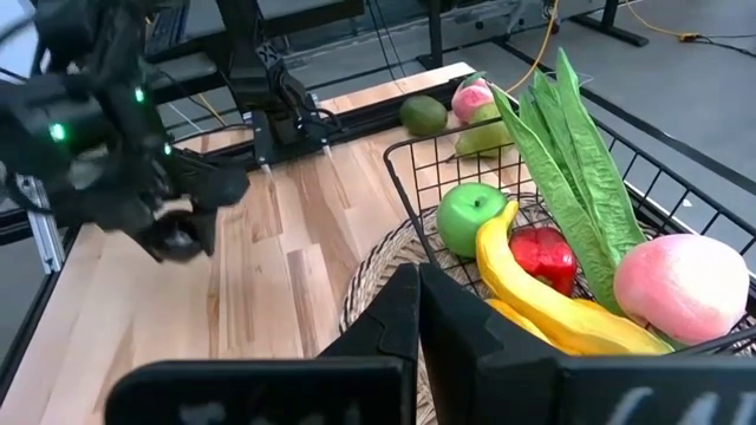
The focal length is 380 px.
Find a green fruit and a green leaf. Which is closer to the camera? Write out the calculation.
Green fruit: at (474, 202), depth ≈ 39.8 cm
Green leaf: at (581, 234), depth ≈ 34.4 cm
Compare the depths: 34.4 < 39.8
Closer to the camera: green leaf
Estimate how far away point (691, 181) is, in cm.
173.4
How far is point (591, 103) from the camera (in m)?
2.312
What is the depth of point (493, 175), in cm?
54.5
